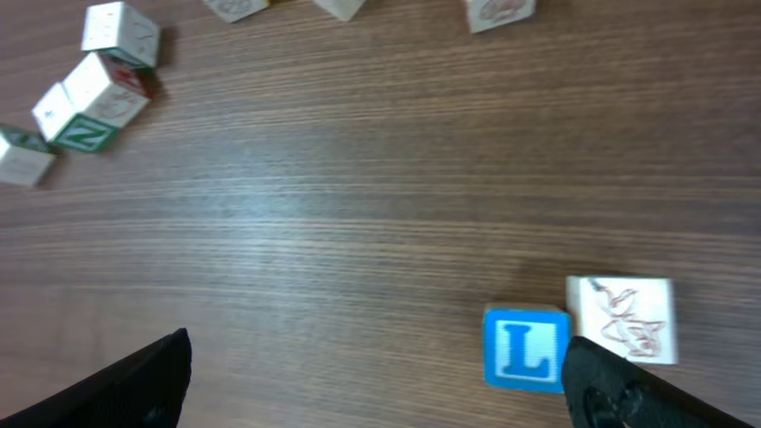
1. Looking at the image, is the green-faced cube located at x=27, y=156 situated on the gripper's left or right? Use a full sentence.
To grasp the green-faced cube located at x=27, y=156, the jaws have to slide left.
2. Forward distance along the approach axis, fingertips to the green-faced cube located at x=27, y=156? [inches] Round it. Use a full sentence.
Only counting the approach direction, the green-faced cube located at x=27, y=156 is forward of the fingertip plane by 7in.
